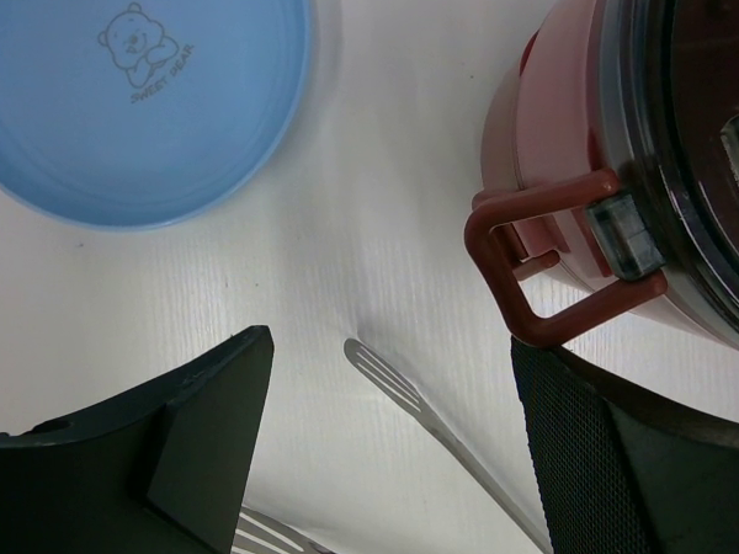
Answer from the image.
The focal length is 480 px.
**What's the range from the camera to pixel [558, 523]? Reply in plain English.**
Around 0.106 meters.

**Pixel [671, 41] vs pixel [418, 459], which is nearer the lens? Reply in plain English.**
It looks like pixel [671, 41] is nearer.

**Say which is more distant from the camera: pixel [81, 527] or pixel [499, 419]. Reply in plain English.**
Pixel [499, 419] is the more distant one.

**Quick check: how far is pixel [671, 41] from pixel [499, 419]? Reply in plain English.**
Straight line: 0.232 meters.

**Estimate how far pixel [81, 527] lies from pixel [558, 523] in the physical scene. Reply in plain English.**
Just about 0.093 meters.

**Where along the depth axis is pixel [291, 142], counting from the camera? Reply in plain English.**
I'd estimate 0.268 meters.

